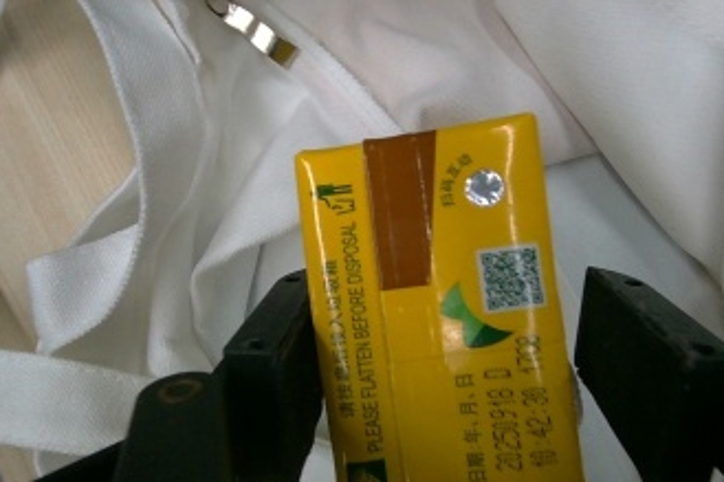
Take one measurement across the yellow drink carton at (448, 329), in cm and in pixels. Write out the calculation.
Physical size ~ 3.7 cm
Endpoints: (317, 349), (561, 312)
Size in the image = sqrt((561 - 317)**2 + (349 - 312)**2) = 247 px
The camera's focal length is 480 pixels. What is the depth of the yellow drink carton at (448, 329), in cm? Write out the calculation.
Depth = focal length * physical size / size in the image = 480 * 3.7 / 247 = 7.2 cm
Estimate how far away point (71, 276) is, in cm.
12.7
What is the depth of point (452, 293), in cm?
7.4
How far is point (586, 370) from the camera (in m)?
0.10
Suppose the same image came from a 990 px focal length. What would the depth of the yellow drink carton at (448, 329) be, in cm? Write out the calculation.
Depth = focal length * physical size / size in the image = 990 * 3.7 / 247 = 14.8 cm
